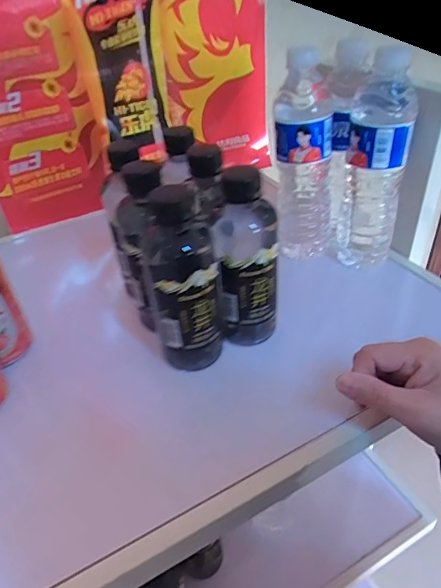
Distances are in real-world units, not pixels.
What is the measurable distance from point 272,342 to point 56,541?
1.041 feet

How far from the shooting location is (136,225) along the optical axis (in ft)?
1.286

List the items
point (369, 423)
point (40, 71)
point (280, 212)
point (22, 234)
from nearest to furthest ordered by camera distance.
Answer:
point (369, 423), point (280, 212), point (40, 71), point (22, 234)

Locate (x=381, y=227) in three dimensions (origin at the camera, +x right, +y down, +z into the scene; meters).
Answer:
(0.171, -0.071, 0.472)

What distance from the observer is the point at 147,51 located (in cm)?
62.9

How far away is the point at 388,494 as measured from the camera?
0.661m

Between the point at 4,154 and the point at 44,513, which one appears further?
the point at 4,154

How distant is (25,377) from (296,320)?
32.0 centimetres

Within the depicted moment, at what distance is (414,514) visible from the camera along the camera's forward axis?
0.648 m

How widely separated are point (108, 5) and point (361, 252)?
0.452m

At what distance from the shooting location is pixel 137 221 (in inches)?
15.34

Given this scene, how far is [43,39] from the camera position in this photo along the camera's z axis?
0.561m

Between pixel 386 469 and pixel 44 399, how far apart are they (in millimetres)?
511

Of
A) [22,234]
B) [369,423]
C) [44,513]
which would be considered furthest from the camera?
[22,234]

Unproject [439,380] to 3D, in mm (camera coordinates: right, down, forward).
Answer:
(150, 59, 304)

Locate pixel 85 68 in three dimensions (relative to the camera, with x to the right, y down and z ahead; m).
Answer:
(-0.184, -0.307, 0.604)

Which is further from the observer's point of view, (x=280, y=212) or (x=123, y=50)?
(x=123, y=50)

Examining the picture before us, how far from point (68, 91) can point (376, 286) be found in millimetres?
483

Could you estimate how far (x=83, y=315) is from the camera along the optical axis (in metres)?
0.501

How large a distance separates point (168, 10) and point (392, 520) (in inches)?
31.06

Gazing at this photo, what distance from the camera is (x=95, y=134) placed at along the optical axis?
2.154 feet

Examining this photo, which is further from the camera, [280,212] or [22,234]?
[22,234]

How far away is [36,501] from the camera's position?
43.2 cm
